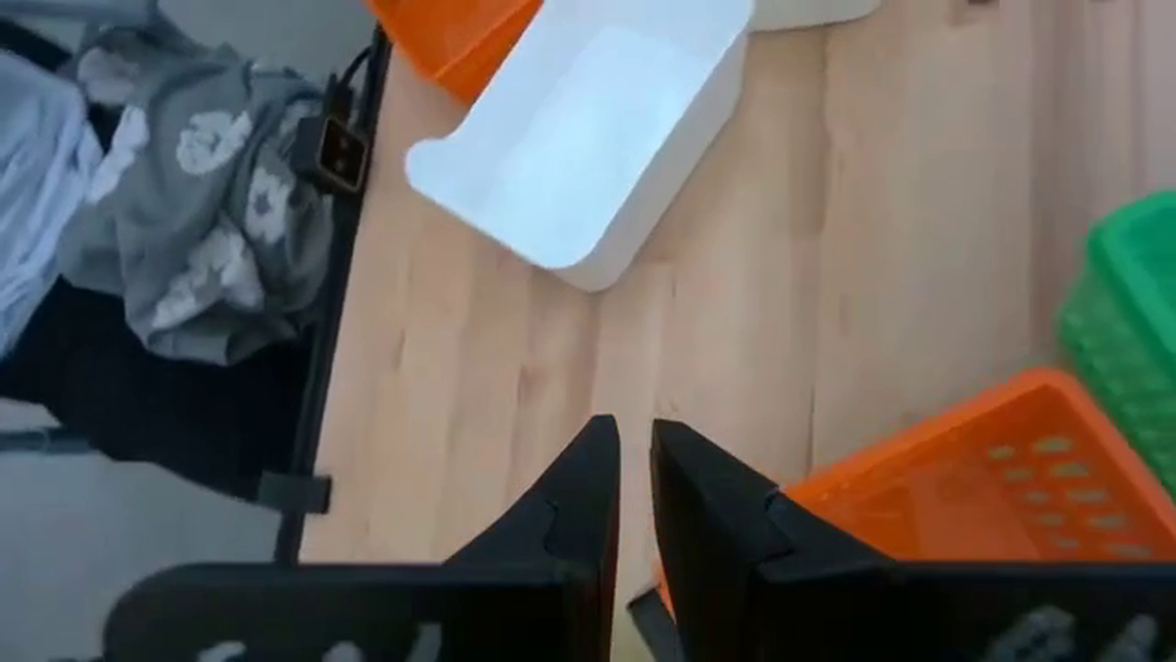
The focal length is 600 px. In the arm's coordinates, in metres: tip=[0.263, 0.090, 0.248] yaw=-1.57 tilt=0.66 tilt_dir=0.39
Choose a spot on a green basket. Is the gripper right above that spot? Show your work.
Green basket: at (1121, 256)
Spot straight below the gripper: (726, 468)
Error right in the image ≈ 0.105 m
Error up in the image ≈ 0.042 m
Image right, in the arm's axes = (cos(yaw), sin(yaw)) = (cos(-1.57), sin(-1.57)) = (0.001, -1.000)
Image up, in the arm's axes = (-sin(yaw), cos(yaw)) = (1.000, 0.001)
Move = error right * image right + error up * image up = 0.105 * (0.001, -1.000) + 0.042 * (1.000, 0.001) = (0.042, -0.105) m
New position = tip + move = (0.263, 0.090) + (0.042, -0.105) = (0.305, -0.015) m
Distance to move = sqrt(0.042^2 + (-0.105)^2) = 0.113 m
Lined up (within 0.02 m)? 0.113 >= 0.02, so no
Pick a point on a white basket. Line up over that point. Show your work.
White basket: at (565, 162)
Spot straight below the gripper: (726, 468)
Error right in the image ≈ -0.099 m
Error up in the image ≈ 0.210 m
Image right, in the arm's axes = (cos(yaw), sin(yaw)) = (cos(-1.57), sin(-1.57)) = (0.001, -1.000)
Image up, in the arm's axes = (-sin(yaw), cos(yaw)) = (1.000, 0.001)
Move = error right * image right + error up * image up = -0.099 * (0.001, -1.000) + 0.210 * (1.000, 0.001) = (0.210, 0.099) m
New position = tip + move = (0.263, 0.090) + (0.210, 0.099) = (0.473, 0.189) m
Distance to move = sqrt(0.210^2 + 0.099^2) = 0.232 m
Lined up before moving (within 0.02 m)? 0.232 >= 0.02, so no
